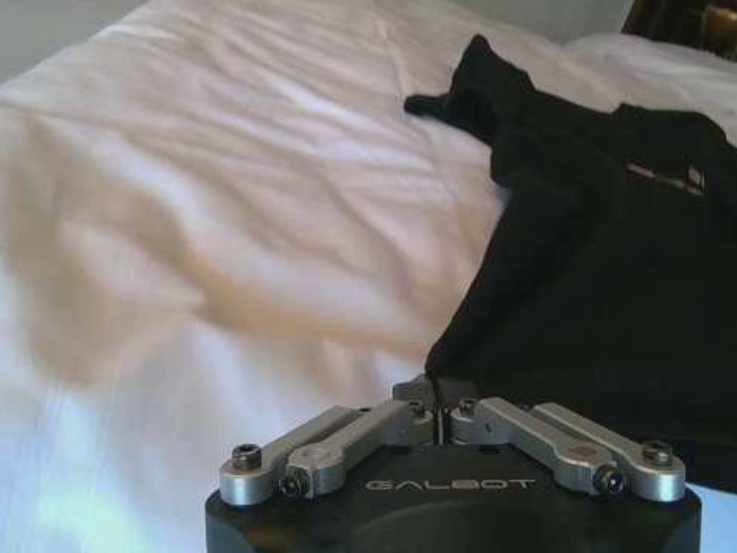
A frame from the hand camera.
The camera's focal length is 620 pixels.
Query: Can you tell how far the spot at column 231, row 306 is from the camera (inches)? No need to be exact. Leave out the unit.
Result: 11
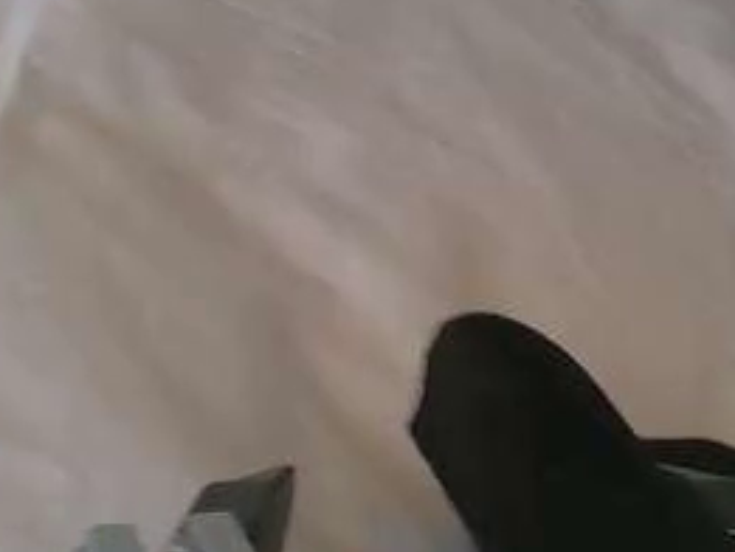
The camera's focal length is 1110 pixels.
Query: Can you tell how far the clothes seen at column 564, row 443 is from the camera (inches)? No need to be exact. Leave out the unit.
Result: 9
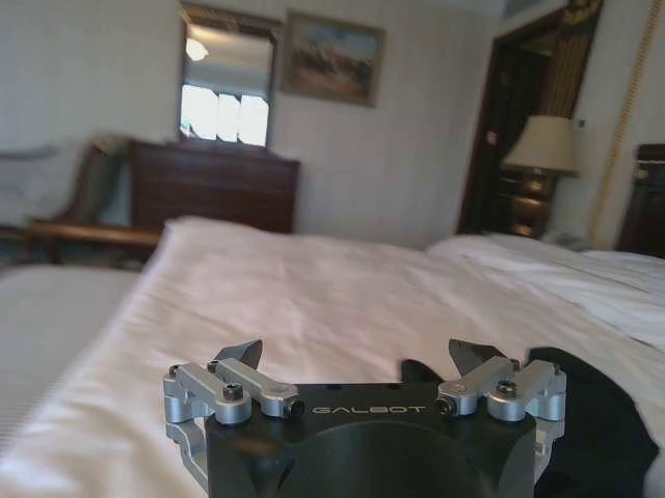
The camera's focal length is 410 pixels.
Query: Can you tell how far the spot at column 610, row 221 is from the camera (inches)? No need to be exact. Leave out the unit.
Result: 87
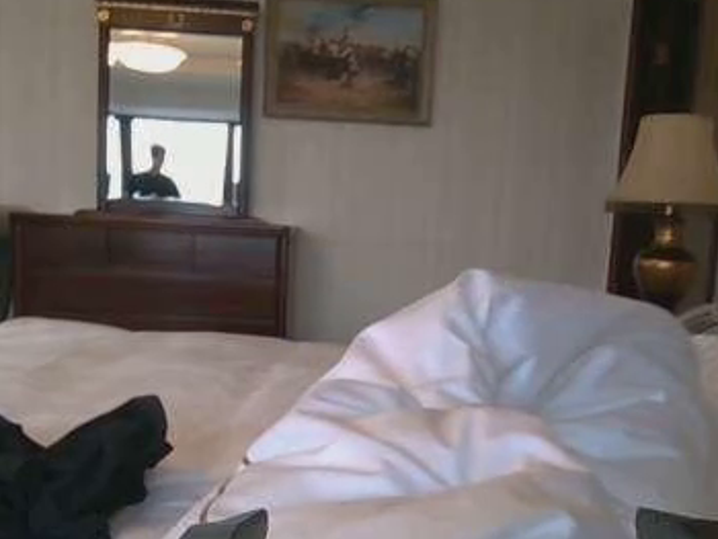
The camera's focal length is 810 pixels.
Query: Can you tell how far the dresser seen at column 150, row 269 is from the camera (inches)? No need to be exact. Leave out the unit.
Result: 138
